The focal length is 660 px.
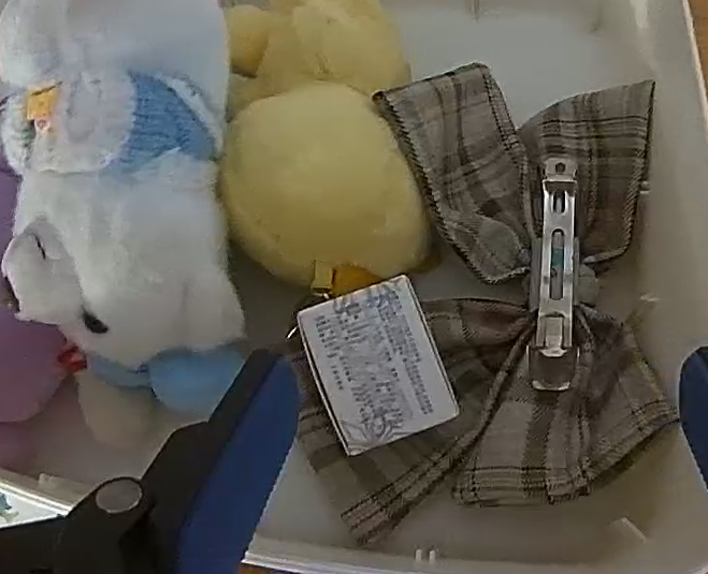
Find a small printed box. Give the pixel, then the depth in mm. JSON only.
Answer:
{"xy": [375, 362], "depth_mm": 172}

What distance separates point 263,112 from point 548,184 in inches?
3.65

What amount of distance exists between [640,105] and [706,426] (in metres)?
0.140

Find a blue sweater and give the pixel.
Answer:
(174, 118)

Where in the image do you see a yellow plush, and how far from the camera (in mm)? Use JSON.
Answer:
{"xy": [321, 179], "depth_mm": 186}

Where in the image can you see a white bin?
[687,115]

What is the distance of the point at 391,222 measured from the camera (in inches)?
7.64

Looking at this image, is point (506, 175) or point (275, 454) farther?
point (506, 175)

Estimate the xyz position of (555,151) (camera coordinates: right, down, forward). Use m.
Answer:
(0.067, -0.045, 0.212)

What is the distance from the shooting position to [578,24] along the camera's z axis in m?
0.260

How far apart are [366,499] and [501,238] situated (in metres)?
0.093

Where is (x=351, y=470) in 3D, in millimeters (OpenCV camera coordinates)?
(-2, 54, 191)

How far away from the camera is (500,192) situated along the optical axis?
0.214 metres

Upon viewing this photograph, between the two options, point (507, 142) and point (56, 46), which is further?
point (507, 142)

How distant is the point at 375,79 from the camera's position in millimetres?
203

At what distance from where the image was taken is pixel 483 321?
0.201 m

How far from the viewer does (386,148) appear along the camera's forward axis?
18.9 centimetres

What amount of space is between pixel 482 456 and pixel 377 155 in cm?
9.2

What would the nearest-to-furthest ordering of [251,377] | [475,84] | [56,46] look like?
[251,377] → [56,46] → [475,84]

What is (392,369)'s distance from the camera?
17.2 cm

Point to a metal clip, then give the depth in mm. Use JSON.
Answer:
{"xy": [557, 264], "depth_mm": 195}

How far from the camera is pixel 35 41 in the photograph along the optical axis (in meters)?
0.155
